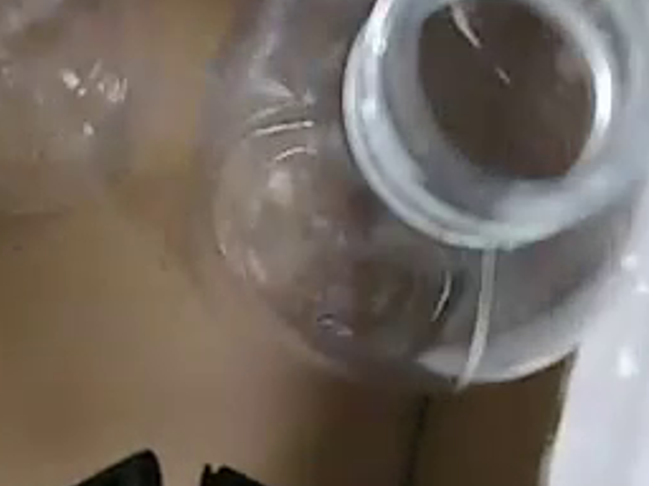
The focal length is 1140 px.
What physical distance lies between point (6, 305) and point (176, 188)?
3.3cm

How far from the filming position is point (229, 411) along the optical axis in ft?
0.600

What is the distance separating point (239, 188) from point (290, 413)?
37mm

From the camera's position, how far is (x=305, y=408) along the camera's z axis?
0.183 metres

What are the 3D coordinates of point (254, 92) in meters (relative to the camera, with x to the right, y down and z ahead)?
(-0.011, -0.024, 0.185)

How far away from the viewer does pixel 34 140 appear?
0.609ft

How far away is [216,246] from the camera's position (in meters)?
0.186

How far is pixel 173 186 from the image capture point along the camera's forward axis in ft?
0.612

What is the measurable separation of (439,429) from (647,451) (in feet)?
0.122

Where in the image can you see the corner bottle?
[480,155]

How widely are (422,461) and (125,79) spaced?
0.078 m

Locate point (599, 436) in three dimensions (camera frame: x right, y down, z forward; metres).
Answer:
(0.045, 0.032, 0.187)

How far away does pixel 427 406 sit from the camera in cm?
18.4

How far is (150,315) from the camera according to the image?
0.184 m

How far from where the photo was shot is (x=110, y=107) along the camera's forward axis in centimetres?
18.7
